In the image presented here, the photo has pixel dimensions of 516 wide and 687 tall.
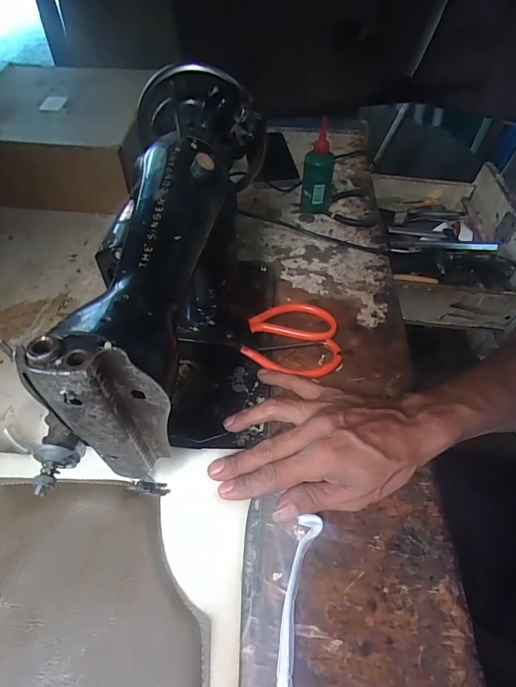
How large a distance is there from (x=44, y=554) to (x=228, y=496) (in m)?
0.14

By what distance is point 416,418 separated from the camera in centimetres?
30.4

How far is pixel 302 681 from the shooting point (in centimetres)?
24.3

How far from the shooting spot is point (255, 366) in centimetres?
39.4

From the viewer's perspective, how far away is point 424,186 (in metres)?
0.76

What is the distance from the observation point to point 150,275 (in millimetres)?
239

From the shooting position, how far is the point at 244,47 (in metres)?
0.66

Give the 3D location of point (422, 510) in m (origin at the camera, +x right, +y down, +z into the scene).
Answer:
(0.136, 0.138, 0.307)

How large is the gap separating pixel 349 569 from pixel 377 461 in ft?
0.28

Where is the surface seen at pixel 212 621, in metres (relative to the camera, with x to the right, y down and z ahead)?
(-0.031, 0.190, 0.254)

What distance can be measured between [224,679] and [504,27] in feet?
3.47

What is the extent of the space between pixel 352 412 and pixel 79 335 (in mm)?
219

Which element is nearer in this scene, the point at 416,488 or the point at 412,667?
the point at 412,667

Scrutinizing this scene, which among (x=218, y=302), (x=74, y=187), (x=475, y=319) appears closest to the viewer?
(x=218, y=302)

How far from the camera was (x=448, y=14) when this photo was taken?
661mm

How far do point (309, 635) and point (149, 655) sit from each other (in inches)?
4.23

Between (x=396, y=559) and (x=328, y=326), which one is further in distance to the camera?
(x=328, y=326)

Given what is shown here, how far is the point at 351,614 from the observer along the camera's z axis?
26.5 centimetres

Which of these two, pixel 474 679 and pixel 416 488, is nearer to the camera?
pixel 474 679

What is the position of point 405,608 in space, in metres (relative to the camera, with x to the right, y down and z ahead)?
(0.106, 0.190, 0.266)

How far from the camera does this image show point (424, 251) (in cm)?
63.9

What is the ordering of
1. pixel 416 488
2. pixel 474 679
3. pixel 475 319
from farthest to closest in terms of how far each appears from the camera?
1. pixel 475 319
2. pixel 416 488
3. pixel 474 679

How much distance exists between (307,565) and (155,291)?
0.23 meters
